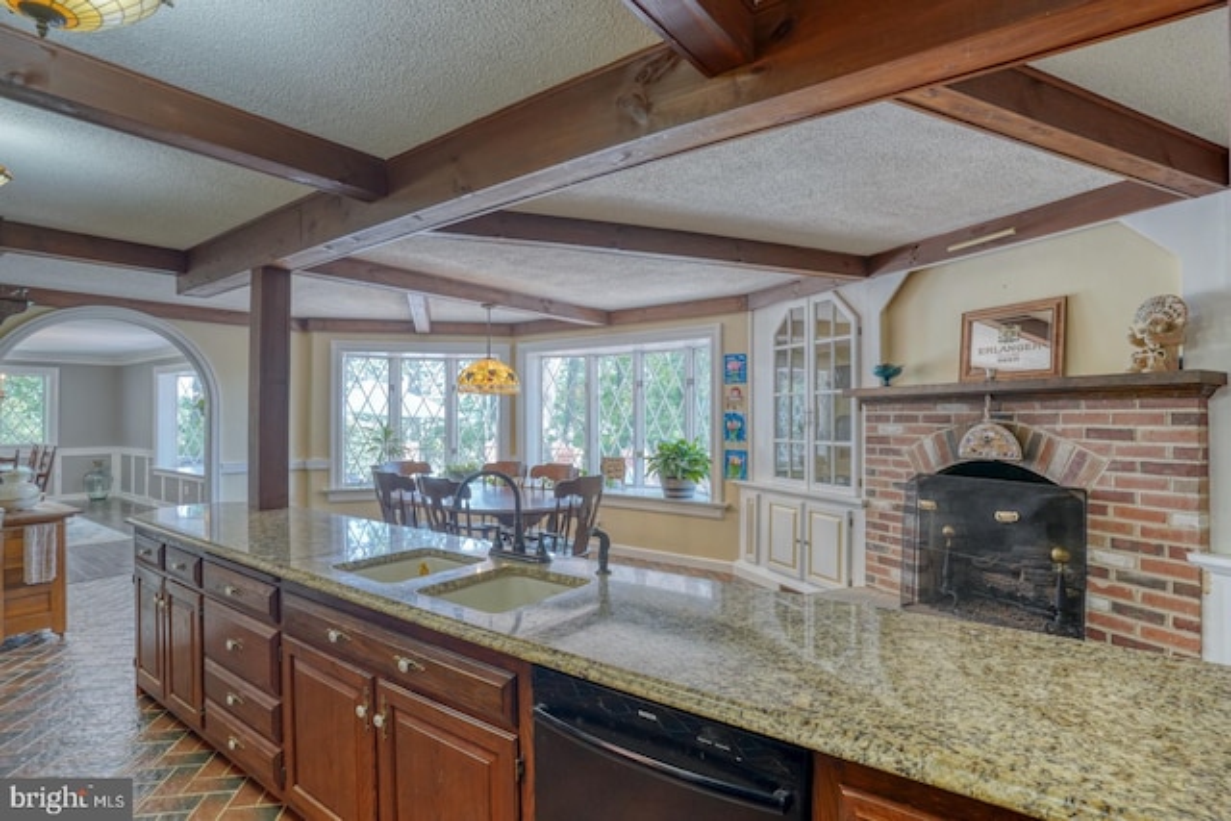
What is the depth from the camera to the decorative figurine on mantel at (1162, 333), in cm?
260.7
